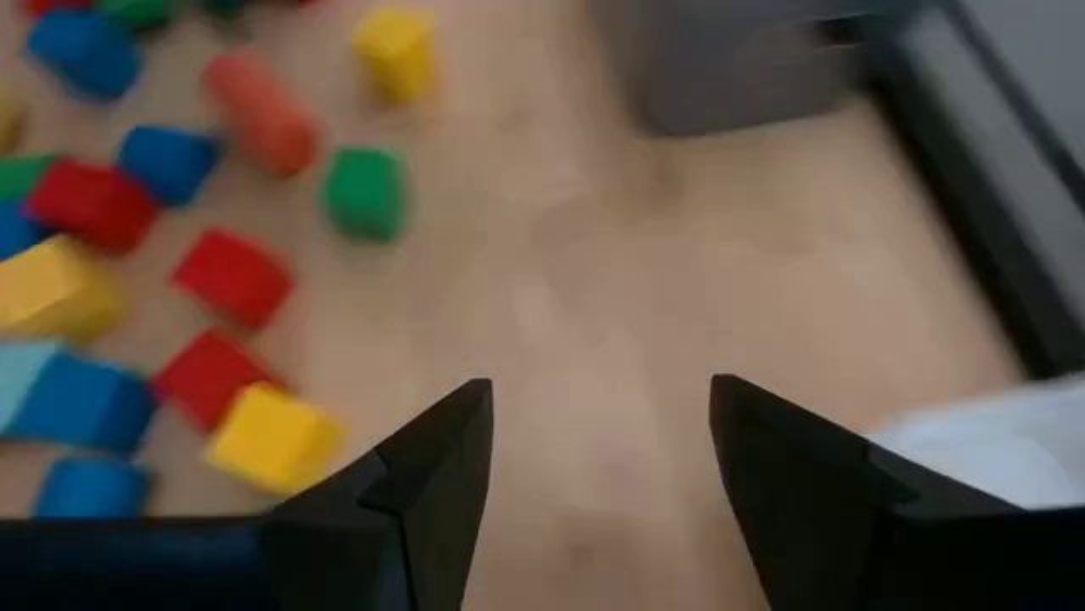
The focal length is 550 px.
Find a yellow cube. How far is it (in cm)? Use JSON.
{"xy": [277, 440], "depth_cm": 19.1}
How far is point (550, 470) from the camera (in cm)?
21.7
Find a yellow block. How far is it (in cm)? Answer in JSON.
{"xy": [58, 291], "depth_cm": 21.3}
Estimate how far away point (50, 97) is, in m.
0.287
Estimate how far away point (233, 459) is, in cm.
18.8
